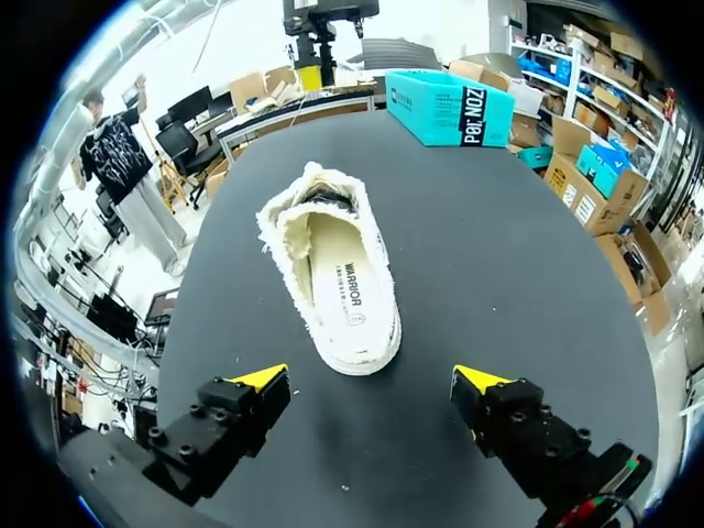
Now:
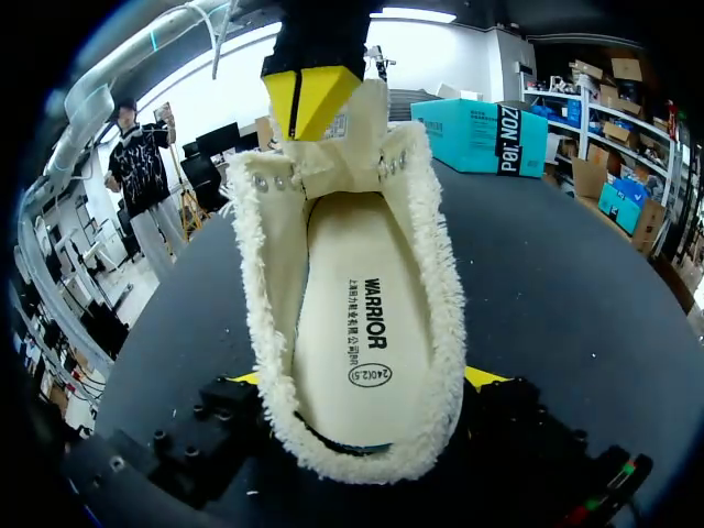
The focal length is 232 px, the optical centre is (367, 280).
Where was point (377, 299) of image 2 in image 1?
[353, 277]
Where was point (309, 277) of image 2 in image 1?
[313, 263]
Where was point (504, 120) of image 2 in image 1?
[468, 100]
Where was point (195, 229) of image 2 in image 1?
[176, 196]
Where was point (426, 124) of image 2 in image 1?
[398, 95]
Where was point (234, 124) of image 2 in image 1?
[206, 88]
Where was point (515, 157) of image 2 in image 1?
[478, 131]
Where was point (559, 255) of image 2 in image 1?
[490, 231]
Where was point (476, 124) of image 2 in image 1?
[441, 105]
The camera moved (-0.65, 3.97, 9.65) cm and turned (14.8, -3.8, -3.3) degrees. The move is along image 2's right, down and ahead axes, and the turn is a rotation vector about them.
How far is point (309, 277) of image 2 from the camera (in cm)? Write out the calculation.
In image 1: (313, 263)
Lens distortion: small
With the camera's turn undone = (313, 263) rotated by (-14.8, 3.8, 3.3) degrees = (328, 321)
Shift in y = 321 − 277 = 44 px
Pixels from centre = 321 − 280 = 41 px
Depth = (focal length × move down − pixels from centre × move ahead) ÷ shift = (232 × 3.97 − 41 × 9.65) ÷ 44 = (921.04 − 395.65) ÷ 44 = 525.39 ÷ 44 = 11.9 cm
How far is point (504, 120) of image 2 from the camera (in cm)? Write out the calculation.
In image 1: (468, 100)
Lens distortion: too large to triangulate
Estimated depth ≈ 29.3 cm
